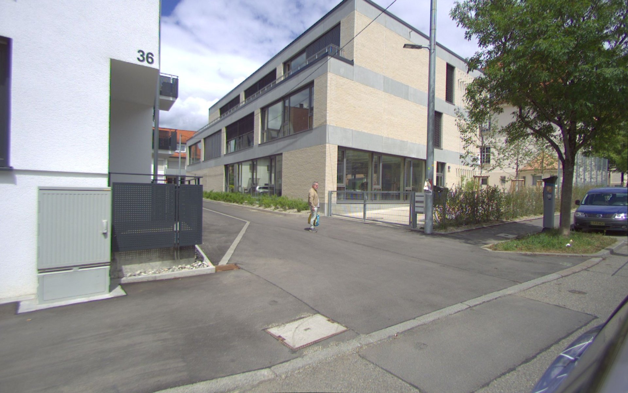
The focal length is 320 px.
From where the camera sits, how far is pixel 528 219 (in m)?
14.9

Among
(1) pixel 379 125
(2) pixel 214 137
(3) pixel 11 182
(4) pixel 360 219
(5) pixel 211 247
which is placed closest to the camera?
(3) pixel 11 182

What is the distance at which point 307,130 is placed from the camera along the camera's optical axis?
718 inches

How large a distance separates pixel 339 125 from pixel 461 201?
757 cm

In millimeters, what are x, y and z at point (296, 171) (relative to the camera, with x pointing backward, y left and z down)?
(-19205, 802, -1213)

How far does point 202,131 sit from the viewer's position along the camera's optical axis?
38.7m

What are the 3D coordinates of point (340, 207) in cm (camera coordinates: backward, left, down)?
(-1720, -161, 76)

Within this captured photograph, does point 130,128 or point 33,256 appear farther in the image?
point 130,128

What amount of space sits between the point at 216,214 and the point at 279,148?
256 inches

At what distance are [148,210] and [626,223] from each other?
1551cm

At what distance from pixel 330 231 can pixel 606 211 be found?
34.2ft

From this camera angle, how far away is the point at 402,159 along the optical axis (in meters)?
21.6

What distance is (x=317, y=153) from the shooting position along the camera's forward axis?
56.9 feet

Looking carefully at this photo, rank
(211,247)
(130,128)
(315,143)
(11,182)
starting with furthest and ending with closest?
(315,143)
(211,247)
(130,128)
(11,182)

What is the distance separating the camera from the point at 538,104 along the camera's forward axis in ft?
31.2

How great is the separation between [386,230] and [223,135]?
2385cm

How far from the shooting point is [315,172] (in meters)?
17.5

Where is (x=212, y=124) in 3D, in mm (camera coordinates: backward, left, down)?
(-34902, 10467, -7070)

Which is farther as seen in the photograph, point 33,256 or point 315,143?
point 315,143

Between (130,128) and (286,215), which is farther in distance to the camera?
(286,215)

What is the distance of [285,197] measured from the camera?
17.4 m

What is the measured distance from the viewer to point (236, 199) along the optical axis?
2398 cm

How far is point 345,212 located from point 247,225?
6.57m
